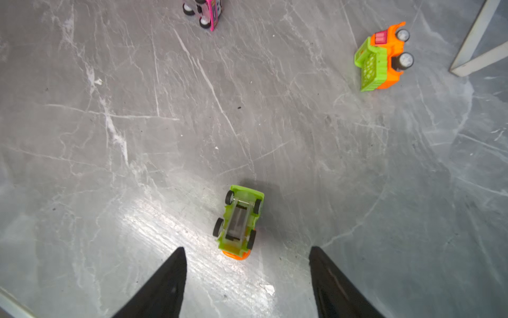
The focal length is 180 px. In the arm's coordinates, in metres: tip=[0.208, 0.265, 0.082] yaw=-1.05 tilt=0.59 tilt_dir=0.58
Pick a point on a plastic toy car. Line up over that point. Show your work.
Plastic toy car: at (239, 220)
Where the gripper would land: (247, 232)
Gap right in the picture ≈ -0.006 m
Gap up in the picture ≈ 0.007 m
Picture right, in the arm's axes = (cos(yaw), sin(yaw)) = (cos(-1.05), sin(-1.05)) = (0.498, -0.867)
Picture up, in the arm's axes = (-sin(yaw), cos(yaw)) = (0.867, 0.498)
Move = gap right × picture right + gap up × picture up = -0.006 × (0.498, -0.867) + 0.007 × (0.867, 0.498) = (0.003, 0.009) m
New position = tip + move = (0.208, 0.265) + (0.003, 0.009) = (0.211, 0.274) m
Distance to move = √(0.003² + 0.009²) = 0.009 m
Lined up before the move (within 0.02 m)? 0.009 < 0.02, so yes
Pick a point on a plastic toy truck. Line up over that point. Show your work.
Plastic toy truck: at (380, 59)
Where the gripper would land: (247, 232)
Gap right in the picture ≈ 0.115 m
Gap up in the picture ≈ 0.132 m
Picture right, in the arm's axes = (cos(yaw), sin(yaw)) = (cos(-1.05), sin(-1.05)) = (0.498, -0.867)
Picture up, in the arm's axes = (-sin(yaw), cos(yaw)) = (0.867, 0.498)
Move = gap right × picture right + gap up × picture up = 0.115 × (0.498, -0.867) + 0.132 × (0.867, 0.498) = (0.172, -0.034) m
New position = tip + move = (0.208, 0.265) + (0.172, -0.034) = (0.380, 0.231) m
Distance to move = √(0.172² + (-0.034)²) = 0.175 m
Lined up before the move (within 0.02 m)? 0.175 ≥ 0.02, so no
